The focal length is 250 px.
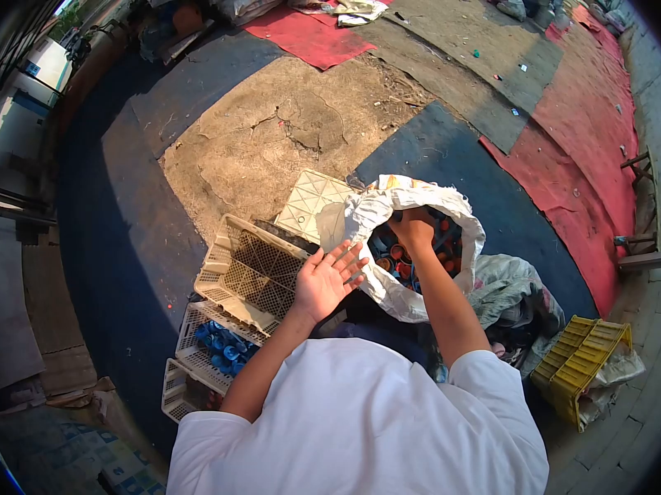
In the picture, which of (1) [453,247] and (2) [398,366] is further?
(1) [453,247]

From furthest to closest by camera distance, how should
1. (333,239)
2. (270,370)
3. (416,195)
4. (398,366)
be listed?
(333,239) → (416,195) → (270,370) → (398,366)

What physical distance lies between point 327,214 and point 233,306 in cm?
61.6

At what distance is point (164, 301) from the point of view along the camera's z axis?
5.453 ft

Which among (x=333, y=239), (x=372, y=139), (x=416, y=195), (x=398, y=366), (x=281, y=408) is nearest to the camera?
(x=281, y=408)

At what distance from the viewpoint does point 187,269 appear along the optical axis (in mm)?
1651

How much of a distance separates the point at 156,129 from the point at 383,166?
206.0cm

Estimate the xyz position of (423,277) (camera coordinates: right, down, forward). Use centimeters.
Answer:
(18.9, 6.1, 48.8)

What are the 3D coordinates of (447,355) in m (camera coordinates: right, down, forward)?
(0.194, 0.178, 0.358)

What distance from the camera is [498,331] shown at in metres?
0.698

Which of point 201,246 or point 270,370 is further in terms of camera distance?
point 201,246

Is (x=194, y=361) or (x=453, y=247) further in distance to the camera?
(x=194, y=361)

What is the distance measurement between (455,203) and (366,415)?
1.651 feet

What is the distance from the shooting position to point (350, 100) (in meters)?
1.593

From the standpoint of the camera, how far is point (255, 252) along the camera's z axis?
109.6 cm

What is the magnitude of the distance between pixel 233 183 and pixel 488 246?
5.695 ft

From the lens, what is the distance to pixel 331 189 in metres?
1.227

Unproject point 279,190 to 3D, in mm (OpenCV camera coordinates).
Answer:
(-326, -366, 1588)

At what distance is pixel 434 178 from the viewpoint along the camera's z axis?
149.9 cm

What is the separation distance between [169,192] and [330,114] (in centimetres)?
136.9

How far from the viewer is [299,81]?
166.3cm

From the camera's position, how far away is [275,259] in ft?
3.523

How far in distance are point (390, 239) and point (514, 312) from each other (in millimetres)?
484
